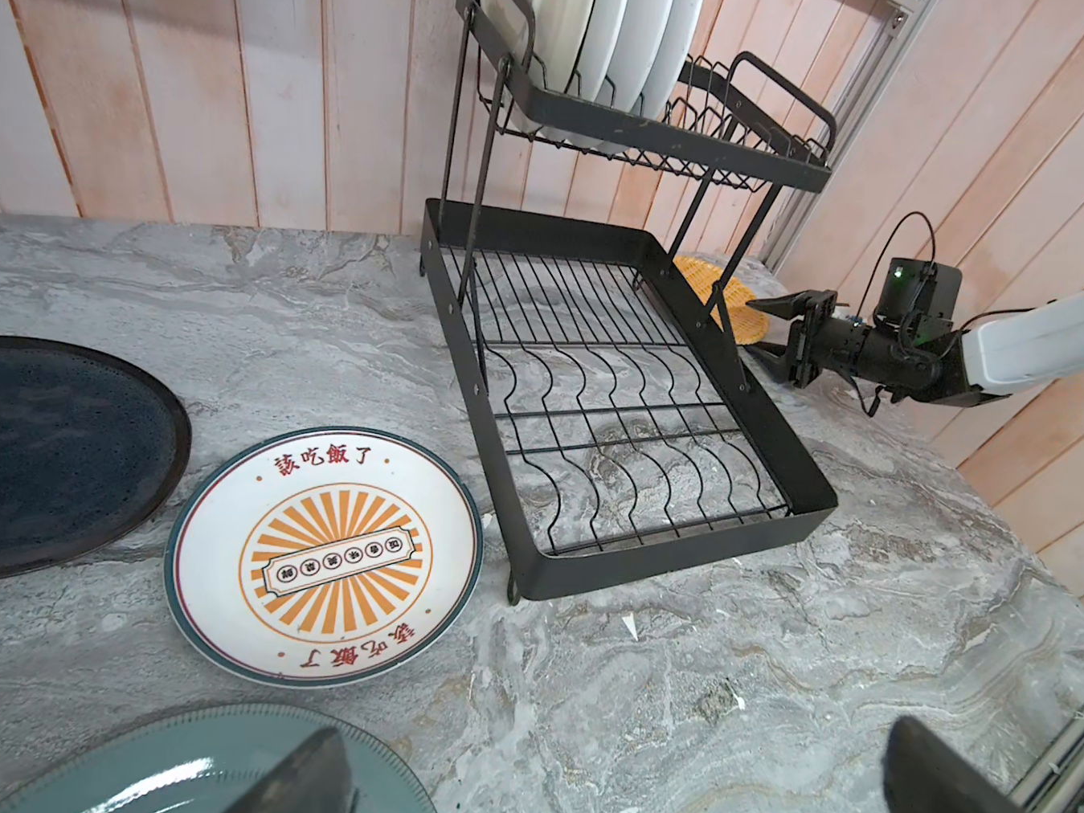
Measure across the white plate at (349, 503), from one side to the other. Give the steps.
True span ~ 17.4 cm
Edges: (299, 432), (347, 682)
Apparent span = sqrt((347 - 299)**2 + (682 - 432)**2) = 255 px
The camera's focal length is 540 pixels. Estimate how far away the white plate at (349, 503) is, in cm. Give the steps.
Distance = focal length * true span / apparent span = 540 * 17.4 / 255 = 36.8 cm
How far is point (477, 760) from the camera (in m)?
0.314
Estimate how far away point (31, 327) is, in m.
0.391
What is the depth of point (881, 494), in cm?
61.9
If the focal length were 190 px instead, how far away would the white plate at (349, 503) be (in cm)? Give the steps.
Distance = focal length * true span / apparent span = 190 * 17.4 / 255 = 13.0 cm
